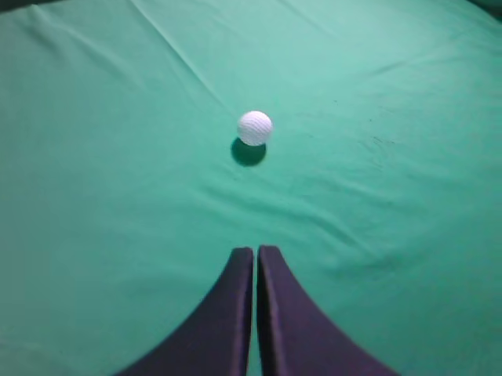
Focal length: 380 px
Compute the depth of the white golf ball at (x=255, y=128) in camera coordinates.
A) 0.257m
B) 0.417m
B

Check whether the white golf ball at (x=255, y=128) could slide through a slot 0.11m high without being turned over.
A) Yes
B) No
A

